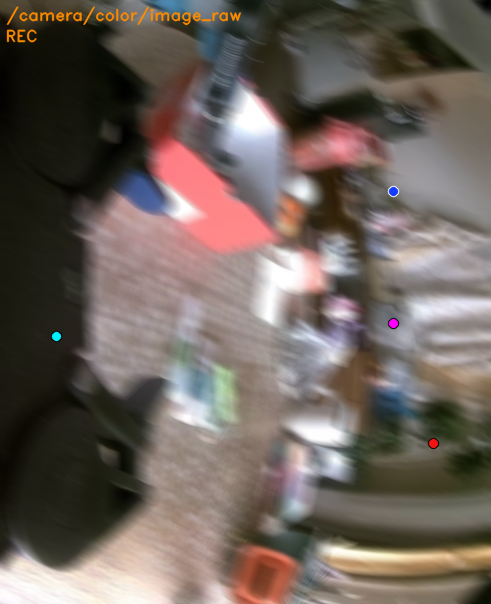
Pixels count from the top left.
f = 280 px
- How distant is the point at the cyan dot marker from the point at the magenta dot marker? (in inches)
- 68.9in
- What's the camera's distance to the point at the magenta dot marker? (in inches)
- 58.3in
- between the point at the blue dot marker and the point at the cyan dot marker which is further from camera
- The point at the blue dot marker
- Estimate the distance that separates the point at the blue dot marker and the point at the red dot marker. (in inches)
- 75.3in
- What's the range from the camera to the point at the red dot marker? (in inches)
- 44.9in
